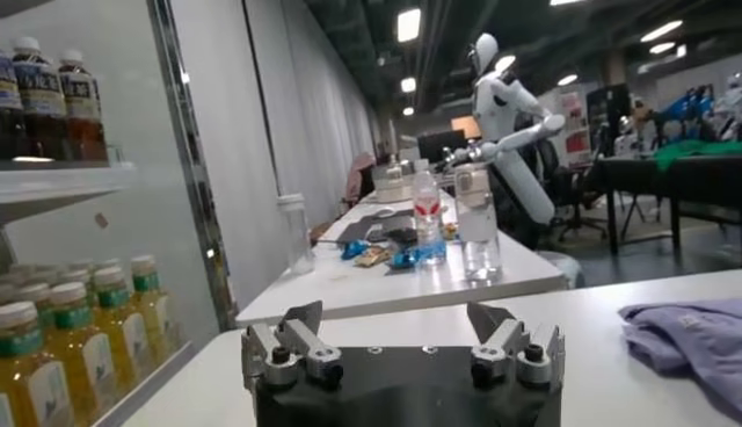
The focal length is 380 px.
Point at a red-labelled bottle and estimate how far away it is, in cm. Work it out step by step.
Location: (78, 80)
Edge pixels: (74, 50), (90, 160)
Apparent size = √((90 − 74)² + (160 − 50)²) = 111 px
Actual size ≈ 18.5 cm
Distance from the camera = focal length × actual size ÷ apparent size = 380 × 18.5 ÷ 111 = 63.3 cm
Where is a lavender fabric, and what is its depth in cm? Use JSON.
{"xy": [684, 334], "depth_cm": 35.0}
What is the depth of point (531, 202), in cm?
220.1
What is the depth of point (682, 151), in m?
2.288
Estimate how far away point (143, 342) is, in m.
0.639
